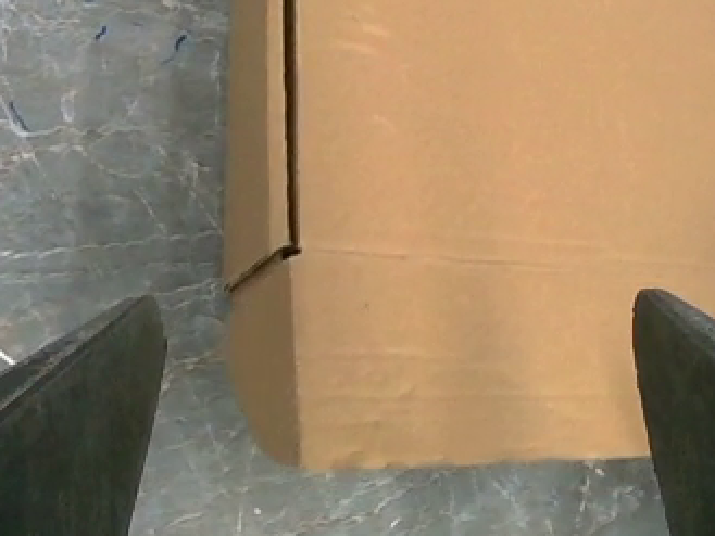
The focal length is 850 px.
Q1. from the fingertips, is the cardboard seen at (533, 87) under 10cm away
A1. no

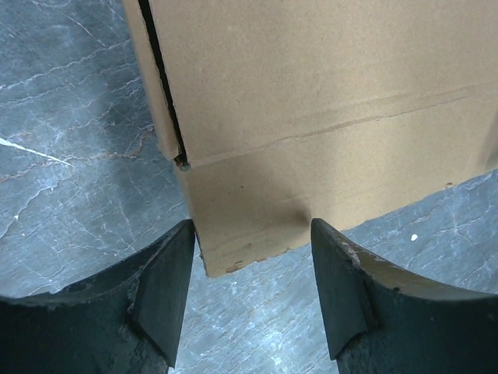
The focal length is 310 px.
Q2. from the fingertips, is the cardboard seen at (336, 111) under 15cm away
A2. yes

